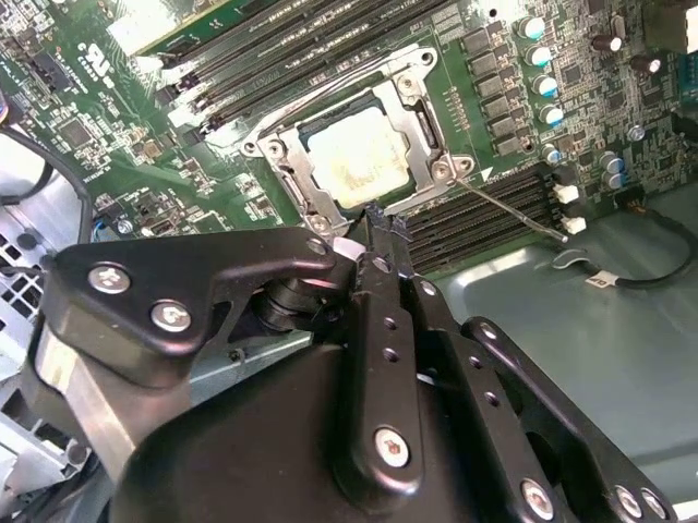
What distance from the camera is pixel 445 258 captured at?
0.818 feet

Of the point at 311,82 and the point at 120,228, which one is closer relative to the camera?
the point at 311,82

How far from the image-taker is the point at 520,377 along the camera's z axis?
10.4cm

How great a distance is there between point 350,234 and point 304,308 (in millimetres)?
56

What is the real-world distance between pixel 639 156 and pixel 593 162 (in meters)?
0.023

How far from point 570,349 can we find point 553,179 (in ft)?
0.270

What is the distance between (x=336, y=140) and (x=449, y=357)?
0.140 m

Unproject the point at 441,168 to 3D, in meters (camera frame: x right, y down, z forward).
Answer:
(0.047, -0.046, 0.216)

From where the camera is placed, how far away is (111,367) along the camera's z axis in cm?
6.6

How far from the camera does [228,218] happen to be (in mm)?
238

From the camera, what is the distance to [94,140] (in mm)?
214

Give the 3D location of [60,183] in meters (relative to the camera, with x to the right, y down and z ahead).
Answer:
(-0.161, -0.043, 0.240)

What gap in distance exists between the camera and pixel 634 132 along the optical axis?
21.0 centimetres

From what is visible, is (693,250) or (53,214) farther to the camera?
(53,214)

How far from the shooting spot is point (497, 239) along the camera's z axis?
0.796 feet

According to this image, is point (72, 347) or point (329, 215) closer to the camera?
point (72, 347)

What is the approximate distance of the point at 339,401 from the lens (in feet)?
0.238

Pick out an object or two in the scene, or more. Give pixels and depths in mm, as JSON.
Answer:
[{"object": "chip", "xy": [354, 158], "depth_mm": 211}, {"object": "cover", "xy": [424, 121], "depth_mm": 204}]
